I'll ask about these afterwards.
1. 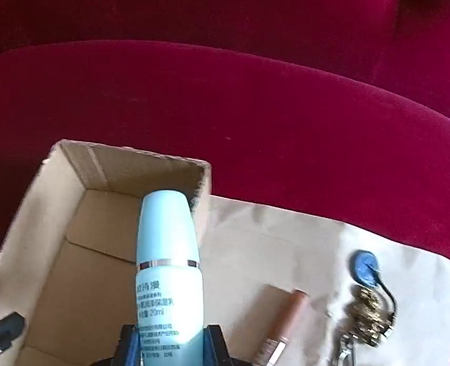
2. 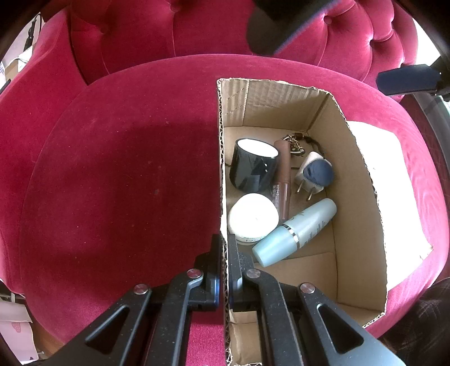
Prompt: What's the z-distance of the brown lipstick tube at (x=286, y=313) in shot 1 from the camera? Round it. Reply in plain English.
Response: The depth of the brown lipstick tube at (x=286, y=313) in shot 1 is 22 centimeters.

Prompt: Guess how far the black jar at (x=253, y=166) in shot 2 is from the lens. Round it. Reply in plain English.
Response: The black jar at (x=253, y=166) in shot 2 sits 13 centimeters from the camera.

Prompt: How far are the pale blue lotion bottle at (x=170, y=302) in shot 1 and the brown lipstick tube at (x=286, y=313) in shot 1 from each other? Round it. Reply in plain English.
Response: As the crow flies, the pale blue lotion bottle at (x=170, y=302) in shot 1 to the brown lipstick tube at (x=286, y=313) in shot 1 is 14 centimeters.

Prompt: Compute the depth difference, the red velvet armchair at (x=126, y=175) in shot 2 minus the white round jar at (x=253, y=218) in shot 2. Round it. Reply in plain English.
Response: The depth gap between the white round jar at (x=253, y=218) in shot 2 and the farther red velvet armchair at (x=126, y=175) in shot 2 is 5 centimeters.

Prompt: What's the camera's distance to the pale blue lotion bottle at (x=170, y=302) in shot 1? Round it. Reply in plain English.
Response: Measured from the camera, the pale blue lotion bottle at (x=170, y=302) in shot 1 is 11 centimeters away.

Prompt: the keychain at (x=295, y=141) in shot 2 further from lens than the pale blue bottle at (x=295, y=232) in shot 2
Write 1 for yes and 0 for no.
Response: 1

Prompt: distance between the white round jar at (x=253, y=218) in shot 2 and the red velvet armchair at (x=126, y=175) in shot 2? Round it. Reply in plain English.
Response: Measured point to point, the white round jar at (x=253, y=218) in shot 2 and the red velvet armchair at (x=126, y=175) in shot 2 are 14 centimeters apart.

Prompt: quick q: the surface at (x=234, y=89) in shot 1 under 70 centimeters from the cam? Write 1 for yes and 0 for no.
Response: 1

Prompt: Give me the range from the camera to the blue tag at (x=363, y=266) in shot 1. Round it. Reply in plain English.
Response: The blue tag at (x=363, y=266) in shot 1 lies at roughly 25 centimeters from the camera.

